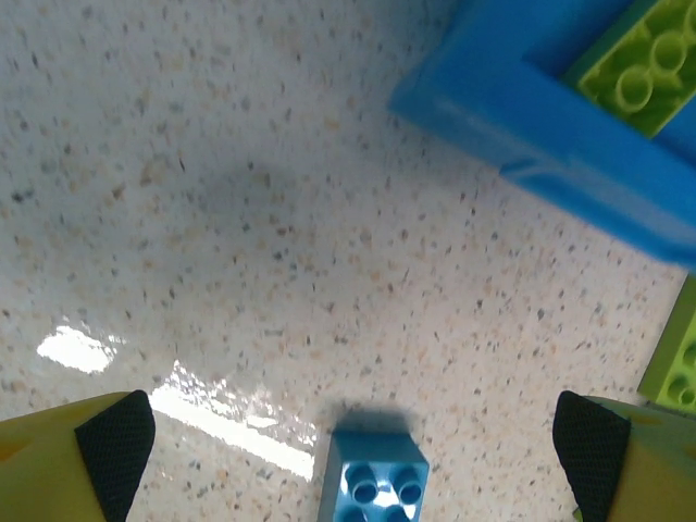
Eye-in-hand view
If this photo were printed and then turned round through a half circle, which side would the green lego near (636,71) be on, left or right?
left

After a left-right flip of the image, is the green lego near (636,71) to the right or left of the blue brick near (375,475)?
left

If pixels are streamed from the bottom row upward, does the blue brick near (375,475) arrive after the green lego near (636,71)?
no

